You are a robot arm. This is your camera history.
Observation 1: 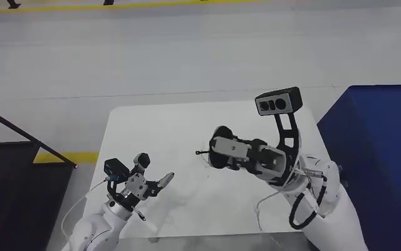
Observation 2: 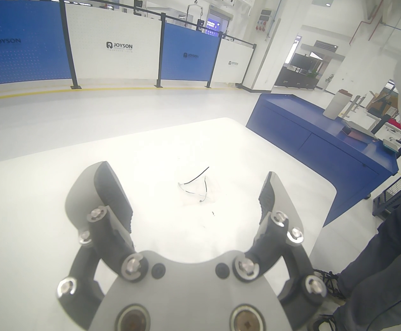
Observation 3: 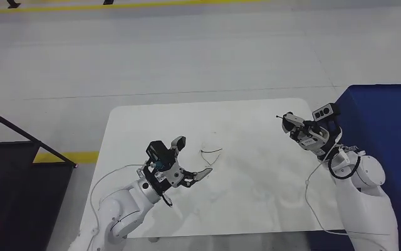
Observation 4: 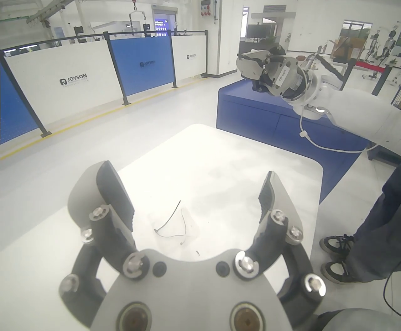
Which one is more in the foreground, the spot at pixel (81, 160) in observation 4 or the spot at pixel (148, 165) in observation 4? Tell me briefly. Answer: Should be the spot at pixel (148, 165) in observation 4.
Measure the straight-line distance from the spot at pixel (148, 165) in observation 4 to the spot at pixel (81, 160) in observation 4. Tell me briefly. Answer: I get 160.7 centimeters.
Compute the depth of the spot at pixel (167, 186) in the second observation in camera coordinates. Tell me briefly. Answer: Maybe 39.7 centimeters.
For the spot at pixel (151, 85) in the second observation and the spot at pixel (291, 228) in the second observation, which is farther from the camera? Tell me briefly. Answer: The spot at pixel (151, 85) in the second observation sits farther back.
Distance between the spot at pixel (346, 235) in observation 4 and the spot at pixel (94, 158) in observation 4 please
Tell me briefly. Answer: roughly 233.1 centimeters
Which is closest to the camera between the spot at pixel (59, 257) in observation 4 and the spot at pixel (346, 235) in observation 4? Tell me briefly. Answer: Going with the spot at pixel (59, 257) in observation 4.
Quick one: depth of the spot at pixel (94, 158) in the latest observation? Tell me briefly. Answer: Looks like 170.3 centimeters.
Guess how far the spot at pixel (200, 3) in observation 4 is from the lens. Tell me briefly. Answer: The camera is 363.0 centimeters from the spot at pixel (200, 3) in observation 4.
